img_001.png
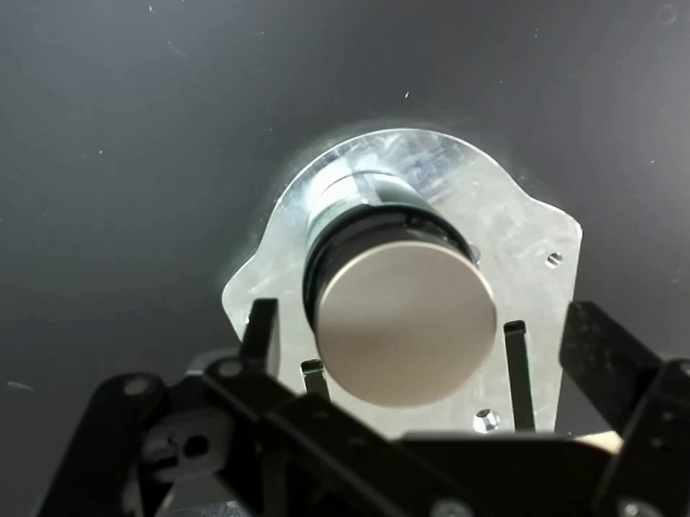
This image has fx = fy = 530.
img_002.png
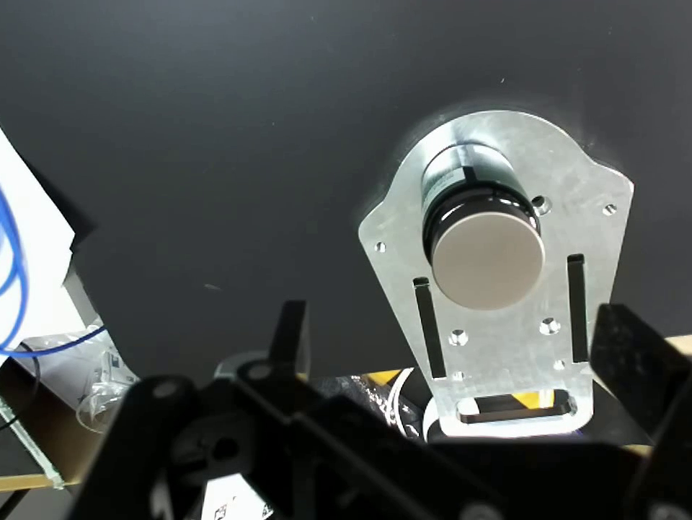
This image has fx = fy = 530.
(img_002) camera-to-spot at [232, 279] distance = 17.6 inches
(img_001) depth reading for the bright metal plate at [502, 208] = 10.6 inches
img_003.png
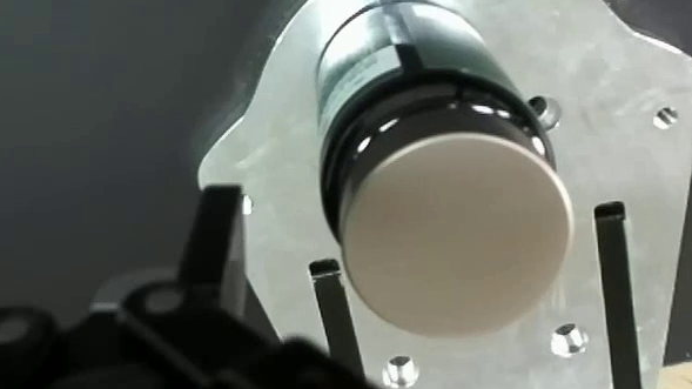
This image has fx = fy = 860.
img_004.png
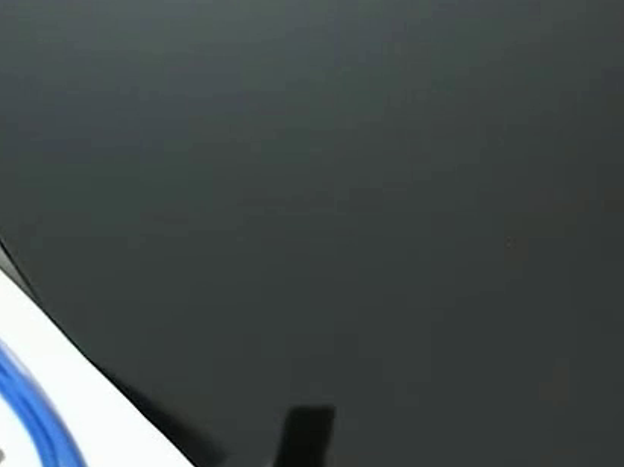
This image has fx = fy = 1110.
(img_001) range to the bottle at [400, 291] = 6.1 inches
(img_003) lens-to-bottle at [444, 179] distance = 7.8 inches
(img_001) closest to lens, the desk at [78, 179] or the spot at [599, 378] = The spot at [599, 378]
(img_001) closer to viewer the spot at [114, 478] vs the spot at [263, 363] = The spot at [114, 478]
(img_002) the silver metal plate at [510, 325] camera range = 16.2 inches
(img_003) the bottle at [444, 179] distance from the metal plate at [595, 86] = 5.5 inches
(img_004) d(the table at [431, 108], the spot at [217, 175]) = 3.8 inches
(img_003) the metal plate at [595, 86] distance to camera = 12.4 inches
